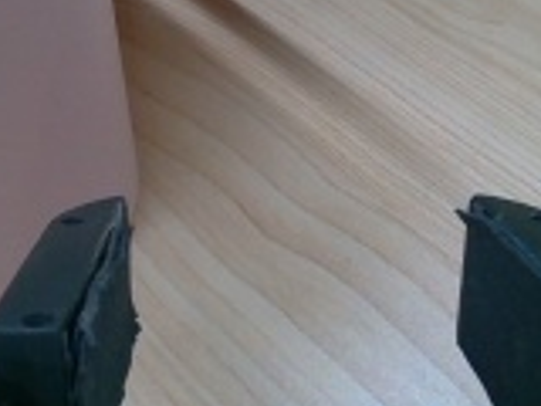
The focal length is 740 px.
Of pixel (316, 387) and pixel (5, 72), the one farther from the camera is pixel (316, 387).
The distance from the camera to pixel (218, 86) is 9.8 inches.
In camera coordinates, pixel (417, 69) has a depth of 10.1 inches.
